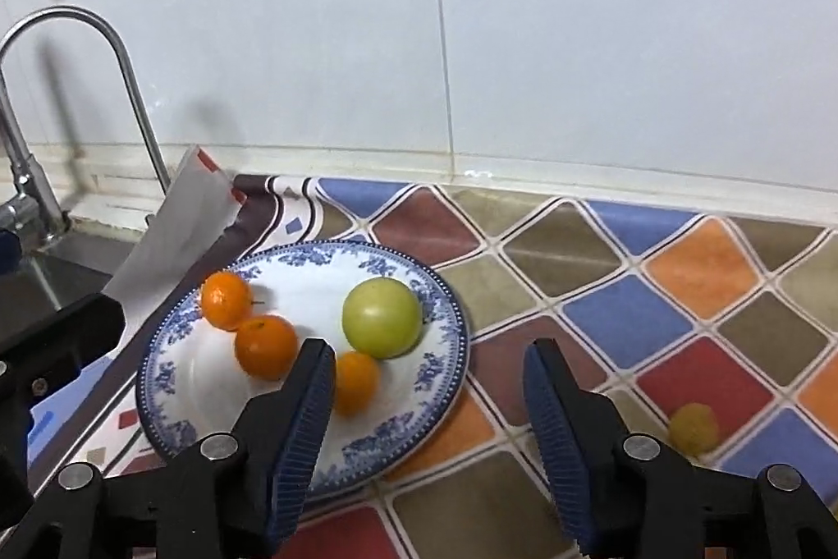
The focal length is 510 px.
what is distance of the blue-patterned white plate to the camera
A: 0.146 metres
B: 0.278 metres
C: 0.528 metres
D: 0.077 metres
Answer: B: 0.278 metres
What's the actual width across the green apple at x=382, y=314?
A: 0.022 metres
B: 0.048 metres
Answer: B: 0.048 metres
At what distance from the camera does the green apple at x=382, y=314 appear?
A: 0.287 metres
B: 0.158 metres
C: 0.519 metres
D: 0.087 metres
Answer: A: 0.287 metres
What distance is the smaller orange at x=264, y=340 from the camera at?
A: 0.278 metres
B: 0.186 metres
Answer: A: 0.278 metres
